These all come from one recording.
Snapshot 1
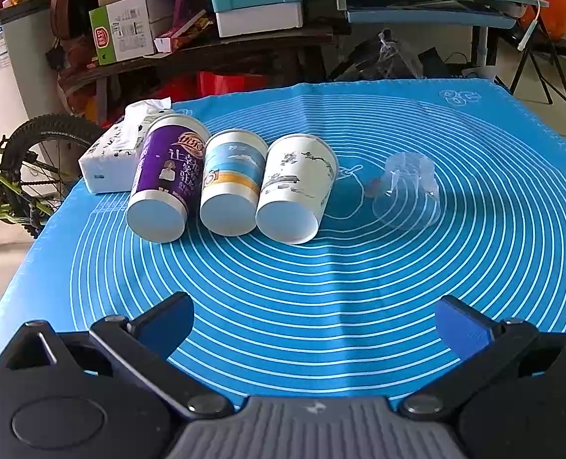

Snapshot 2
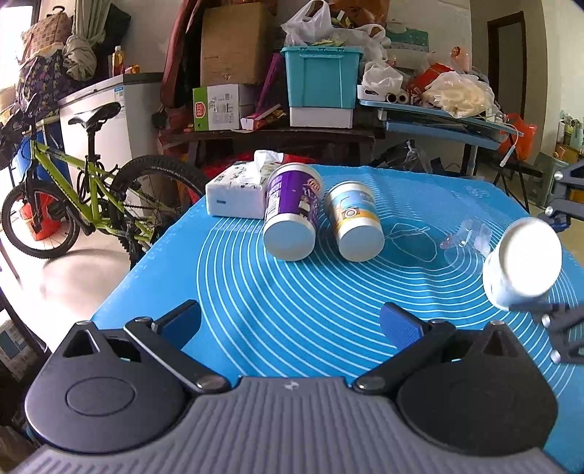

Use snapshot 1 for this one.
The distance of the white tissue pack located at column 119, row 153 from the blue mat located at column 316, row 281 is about 255 mm.
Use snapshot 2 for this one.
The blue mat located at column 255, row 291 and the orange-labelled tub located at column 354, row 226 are 113 mm apart.
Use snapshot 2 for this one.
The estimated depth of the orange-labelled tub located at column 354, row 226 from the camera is 261 mm.
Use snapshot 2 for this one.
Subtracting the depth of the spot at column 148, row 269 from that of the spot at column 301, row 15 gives 517 mm.
